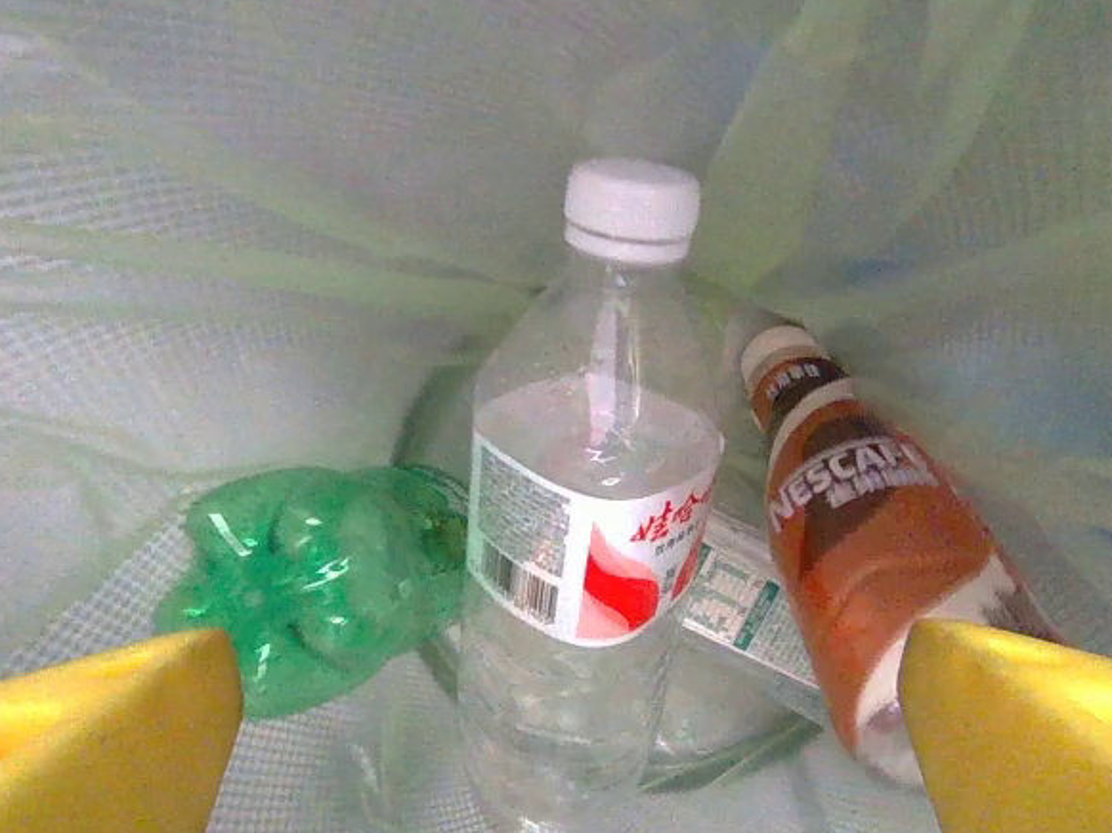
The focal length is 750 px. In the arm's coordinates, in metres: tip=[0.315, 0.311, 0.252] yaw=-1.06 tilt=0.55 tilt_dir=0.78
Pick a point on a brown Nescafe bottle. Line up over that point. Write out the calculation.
Brown Nescafe bottle: pixel (866, 532)
Where the gripper would land: (628, 549)
Offset right in the image ≈ 0.061 m
Offset up in the image ≈ 0.003 m
Image right, in the arm's axes = (cos(yaw), sin(yaw)) = (cos(-1.06), sin(-1.06)) = (0.489, -0.872)
Image up, in the arm's axes = (-sin(yaw), cos(yaw)) = (0.872, 0.489)
Move = offset right * image right + offset up * image up = 0.061 * (0.489, -0.872) + 0.003 * (0.872, 0.489) = (0.032, -0.052) m
Target = tip + move = (0.315, 0.311) + (0.032, -0.052) = (0.347, 0.259) m
Distance to move = sqrt(0.032^2 + (-0.052)^2) = 0.061 m
Lined up to begin with (within 0.02 m)? 0.061 >= 0.02, so no
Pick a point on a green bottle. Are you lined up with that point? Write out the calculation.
Green bottle: pixel (312, 579)
Where the gripper would land: (628, 549)
Offset right in the image ≈ -0.075 m
Offset up in the image ≈ -0.005 m
Image right, in the arm's axes = (cos(yaw), sin(yaw)) = (cos(-1.06), sin(-1.06)) = (0.489, -0.872)
Image up, in the arm's axes = (-sin(yaw), cos(yaw)) = (0.872, 0.489)
Move = offset right * image right + offset up * image up = -0.075 * (0.489, -0.872) + (-0.005) * (0.872, 0.489) = (-0.041, 0.063) m
Target = tip + move = (0.315, 0.311) + (-0.041, 0.063) = (0.274, 0.374) m
Distance to move = sqrt((-0.041)^2 + 0.063^2) = 0.075 m
Lined up (within 0.02 m)? 0.075 >= 0.02, so no
